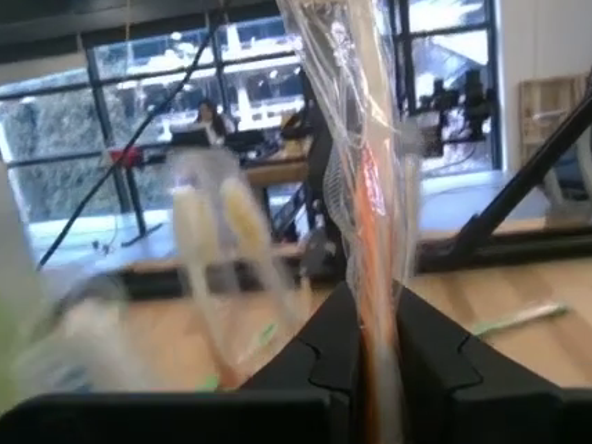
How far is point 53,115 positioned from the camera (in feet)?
15.753

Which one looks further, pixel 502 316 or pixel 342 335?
pixel 502 316

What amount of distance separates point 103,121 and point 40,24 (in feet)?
3.605

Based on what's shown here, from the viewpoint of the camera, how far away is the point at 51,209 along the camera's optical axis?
5.071 metres

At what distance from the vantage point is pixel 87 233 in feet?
15.116

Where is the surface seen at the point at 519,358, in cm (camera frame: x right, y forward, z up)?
(17.8, 34.3, -10.9)

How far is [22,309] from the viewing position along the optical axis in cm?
13.2

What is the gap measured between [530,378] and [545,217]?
0.637 m

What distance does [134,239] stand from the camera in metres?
4.216

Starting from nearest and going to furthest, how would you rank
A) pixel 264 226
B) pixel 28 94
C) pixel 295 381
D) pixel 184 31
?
1. pixel 295 381
2. pixel 264 226
3. pixel 184 31
4. pixel 28 94

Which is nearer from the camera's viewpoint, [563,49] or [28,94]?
[563,49]

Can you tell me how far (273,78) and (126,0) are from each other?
1.599 meters

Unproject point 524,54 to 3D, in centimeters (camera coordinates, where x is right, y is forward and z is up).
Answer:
(207.9, 388.9, 152.2)

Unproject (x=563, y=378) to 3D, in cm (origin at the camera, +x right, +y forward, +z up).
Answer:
(19.4, 30.9, -11.4)

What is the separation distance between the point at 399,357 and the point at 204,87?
15.151ft

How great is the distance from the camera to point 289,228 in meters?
2.400

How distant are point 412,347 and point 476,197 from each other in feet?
12.500

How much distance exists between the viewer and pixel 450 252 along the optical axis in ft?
1.756

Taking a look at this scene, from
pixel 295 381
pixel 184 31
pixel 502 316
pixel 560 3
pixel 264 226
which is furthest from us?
pixel 184 31

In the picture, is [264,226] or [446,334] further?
[264,226]

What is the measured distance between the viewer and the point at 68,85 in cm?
470.1

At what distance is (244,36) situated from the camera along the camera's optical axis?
14.126 ft

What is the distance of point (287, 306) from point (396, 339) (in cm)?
10.5
